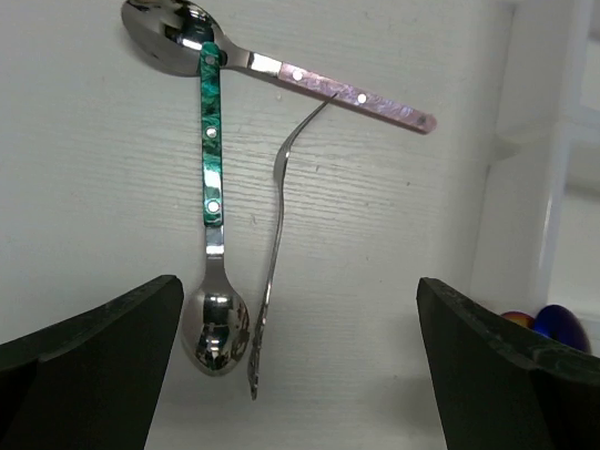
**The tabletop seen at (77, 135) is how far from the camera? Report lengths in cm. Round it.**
approx. 27 cm

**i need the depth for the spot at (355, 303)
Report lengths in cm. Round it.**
approx. 30 cm

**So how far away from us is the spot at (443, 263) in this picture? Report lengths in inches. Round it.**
approx. 12 in

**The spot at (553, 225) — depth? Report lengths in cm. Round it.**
approx. 24 cm

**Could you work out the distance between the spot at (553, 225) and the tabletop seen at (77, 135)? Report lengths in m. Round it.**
approx. 0.29 m

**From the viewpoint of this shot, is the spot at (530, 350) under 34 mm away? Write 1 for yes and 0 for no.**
0

